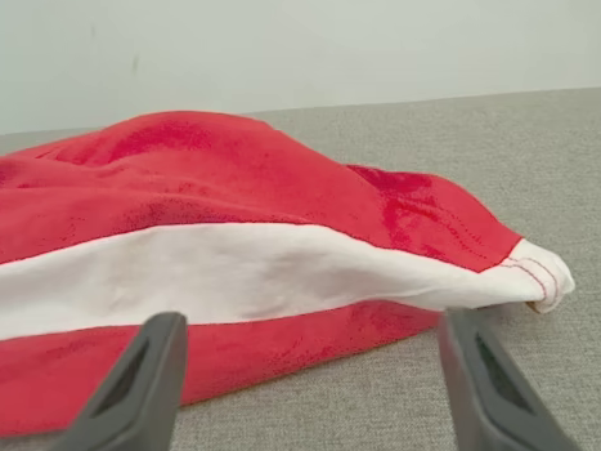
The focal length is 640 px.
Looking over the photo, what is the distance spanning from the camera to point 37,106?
2.271ft

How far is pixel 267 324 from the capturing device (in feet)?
0.747

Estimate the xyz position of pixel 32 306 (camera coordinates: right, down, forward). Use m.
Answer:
(-0.095, 0.029, 0.227)

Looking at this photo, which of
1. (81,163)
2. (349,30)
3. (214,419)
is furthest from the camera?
(349,30)

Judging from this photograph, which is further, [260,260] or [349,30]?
[349,30]

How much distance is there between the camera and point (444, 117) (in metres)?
0.444

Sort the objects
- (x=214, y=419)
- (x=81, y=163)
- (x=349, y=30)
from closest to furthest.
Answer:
(x=214, y=419)
(x=81, y=163)
(x=349, y=30)

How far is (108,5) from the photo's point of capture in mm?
650

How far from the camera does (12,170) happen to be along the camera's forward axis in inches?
10.60

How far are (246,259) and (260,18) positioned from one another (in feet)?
1.562

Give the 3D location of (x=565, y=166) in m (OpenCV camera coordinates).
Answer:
(0.151, -0.034, 0.358)

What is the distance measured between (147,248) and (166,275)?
0.038 feet

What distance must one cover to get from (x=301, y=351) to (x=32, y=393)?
0.094 meters

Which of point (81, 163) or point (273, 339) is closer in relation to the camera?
point (273, 339)

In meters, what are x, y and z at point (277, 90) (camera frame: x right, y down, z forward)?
(-0.023, -0.139, 0.685)

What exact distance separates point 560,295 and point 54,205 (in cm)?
19.2

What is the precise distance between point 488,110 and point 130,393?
0.411 meters

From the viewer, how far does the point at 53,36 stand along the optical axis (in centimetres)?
66.3

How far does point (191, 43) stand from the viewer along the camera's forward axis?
66.6 centimetres

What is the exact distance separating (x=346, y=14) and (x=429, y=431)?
20.72 inches

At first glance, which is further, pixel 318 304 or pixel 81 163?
pixel 81 163

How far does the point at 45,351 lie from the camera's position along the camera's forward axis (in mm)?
221

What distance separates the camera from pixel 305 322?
22.9 cm
